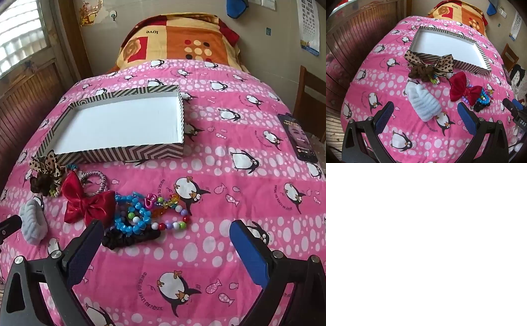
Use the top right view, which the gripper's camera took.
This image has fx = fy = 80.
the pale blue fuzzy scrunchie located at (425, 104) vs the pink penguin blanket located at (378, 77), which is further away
The pink penguin blanket is the farther one.
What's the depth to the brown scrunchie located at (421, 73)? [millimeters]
I'd say 184 mm.
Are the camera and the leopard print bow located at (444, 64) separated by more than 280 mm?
No.
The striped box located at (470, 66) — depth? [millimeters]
Approximately 230 mm.
